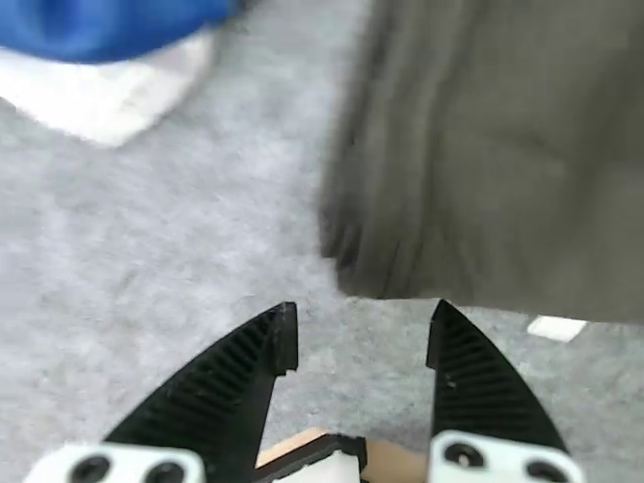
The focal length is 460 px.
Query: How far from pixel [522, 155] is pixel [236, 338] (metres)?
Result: Roughly 0.093 m.
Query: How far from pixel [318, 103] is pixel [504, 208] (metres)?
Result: Roughly 0.063 m.
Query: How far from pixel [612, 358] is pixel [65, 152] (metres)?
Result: Roughly 0.194 m.
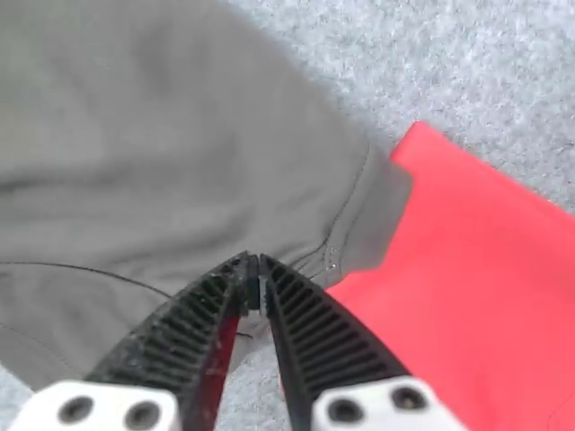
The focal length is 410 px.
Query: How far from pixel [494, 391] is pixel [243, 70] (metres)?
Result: Roughly 0.202 m.
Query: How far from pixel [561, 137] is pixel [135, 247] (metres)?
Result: Roughly 0.210 m.
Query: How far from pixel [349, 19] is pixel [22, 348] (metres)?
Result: Roughly 0.228 m.
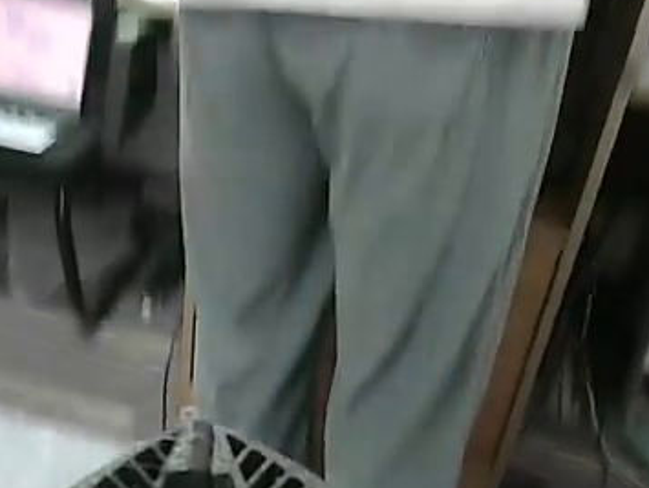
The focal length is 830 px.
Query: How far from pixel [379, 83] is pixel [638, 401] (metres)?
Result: Roughly 1.353 m.
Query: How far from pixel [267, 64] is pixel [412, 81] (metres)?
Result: Roughly 0.134 m.
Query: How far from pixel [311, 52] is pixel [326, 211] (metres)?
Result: Roughly 0.197 m.
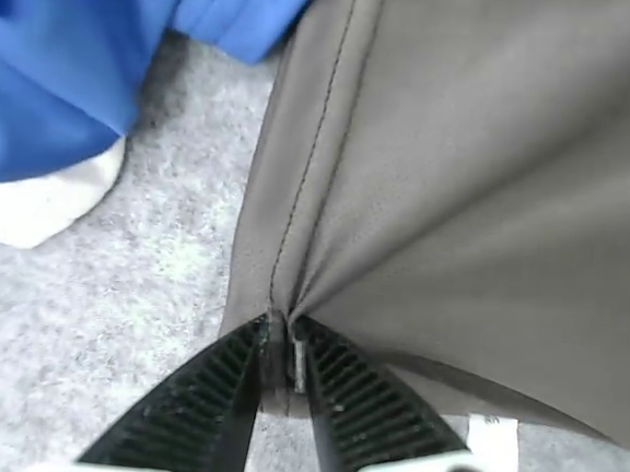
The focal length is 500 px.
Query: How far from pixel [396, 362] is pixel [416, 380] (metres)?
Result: Roughly 0.008 m.
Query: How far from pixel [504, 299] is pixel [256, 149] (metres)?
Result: Roughly 0.081 m.
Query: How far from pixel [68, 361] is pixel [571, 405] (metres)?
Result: Roughly 0.156 m.
